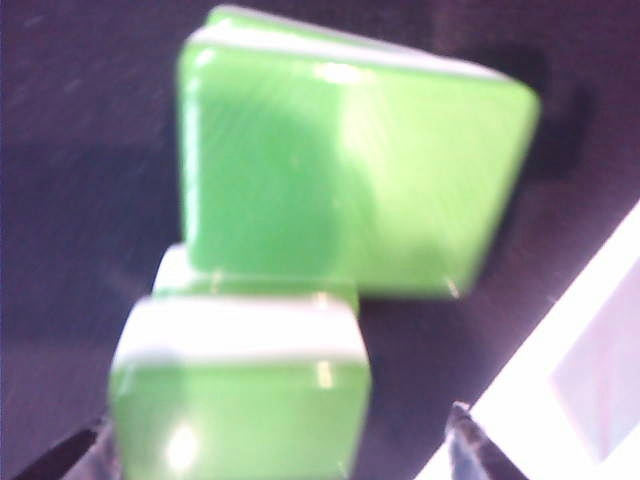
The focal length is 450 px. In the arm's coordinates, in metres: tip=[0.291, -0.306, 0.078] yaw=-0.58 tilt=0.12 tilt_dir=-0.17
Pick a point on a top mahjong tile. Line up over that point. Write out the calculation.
Top mahjong tile: pixel (241, 415)
Spot straight below the gripper: (284, 423)
Gap right in the picture ≈ -0.008 m
Gap up in the picture ≈ 0.012 m
Picture right, in the arm's axes = (cos(yaw), sin(yaw)) = (cos(-0.58), sin(-0.58)) = (0.836, -0.548)
Picture up, in the arm's axes = (-sin(yaw), cos(yaw)) = (0.548, 0.836)
Move = gap right × picture right + gap up × picture up = -0.008 × (0.836, -0.548) + 0.012 × (0.548, 0.836) = (0.000, 0.014) m
Goal = tip + move = (0.291, -0.306) + (0.000, 0.014) = (0.291, -0.292) m
Distance to move = √(0.000² + 0.014²) = 0.014 m
Lined up to begin with (within 0.02 m)? 0.014 < 0.02, so yes
